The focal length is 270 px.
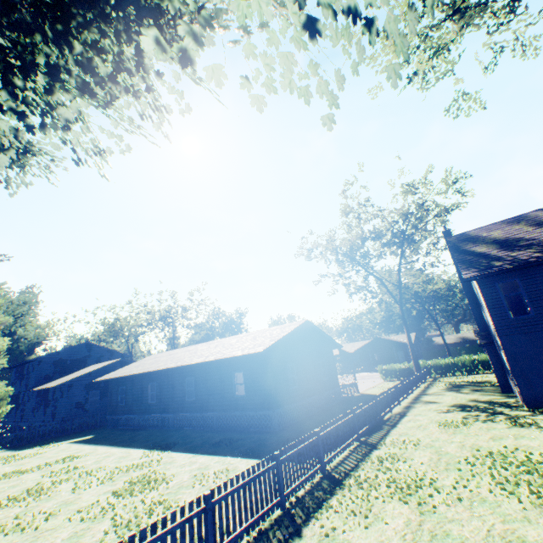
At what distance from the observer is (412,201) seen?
28.2 m

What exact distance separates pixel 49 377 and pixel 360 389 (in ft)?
125

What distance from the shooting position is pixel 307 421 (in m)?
17.4

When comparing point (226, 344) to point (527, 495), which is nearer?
point (527, 495)

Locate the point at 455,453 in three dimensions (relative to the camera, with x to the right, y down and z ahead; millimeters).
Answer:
(6237, 6179, 9219)

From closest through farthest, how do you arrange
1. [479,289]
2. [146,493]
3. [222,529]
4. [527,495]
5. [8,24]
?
[222,529]
[527,495]
[8,24]
[146,493]
[479,289]

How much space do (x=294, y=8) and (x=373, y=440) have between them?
1507 centimetres

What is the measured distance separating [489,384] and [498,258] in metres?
12.1

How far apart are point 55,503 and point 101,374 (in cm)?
2374

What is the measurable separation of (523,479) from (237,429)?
47.4 ft

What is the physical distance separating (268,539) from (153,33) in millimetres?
10709

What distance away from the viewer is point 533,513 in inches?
222

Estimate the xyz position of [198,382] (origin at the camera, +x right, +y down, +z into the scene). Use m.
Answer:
(-5.40, 8.25, 20.22)

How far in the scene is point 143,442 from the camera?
1764 centimetres

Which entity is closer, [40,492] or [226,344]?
[40,492]

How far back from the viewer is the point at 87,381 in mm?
28953

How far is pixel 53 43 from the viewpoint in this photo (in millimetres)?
8531

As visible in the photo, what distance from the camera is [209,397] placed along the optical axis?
63.4 ft

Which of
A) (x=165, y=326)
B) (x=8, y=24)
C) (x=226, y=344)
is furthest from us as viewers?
(x=165, y=326)

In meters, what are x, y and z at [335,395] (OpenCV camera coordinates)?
(5.48, 10.64, 23.23)

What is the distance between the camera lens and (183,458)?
12.9m

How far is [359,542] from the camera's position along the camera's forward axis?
5.47m
